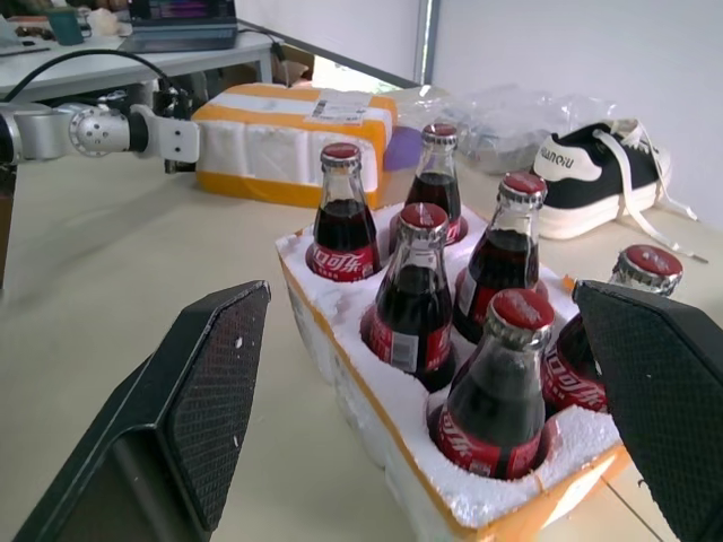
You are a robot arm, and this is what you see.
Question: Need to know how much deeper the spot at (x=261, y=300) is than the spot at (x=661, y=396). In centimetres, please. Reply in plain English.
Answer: Around 2.3 cm, I think.

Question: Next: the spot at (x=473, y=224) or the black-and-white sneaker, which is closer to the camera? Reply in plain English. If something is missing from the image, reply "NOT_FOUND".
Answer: Pretty sure it's the spot at (x=473, y=224).

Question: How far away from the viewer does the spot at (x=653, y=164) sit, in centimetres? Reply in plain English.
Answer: I'd say 57.9 cm.

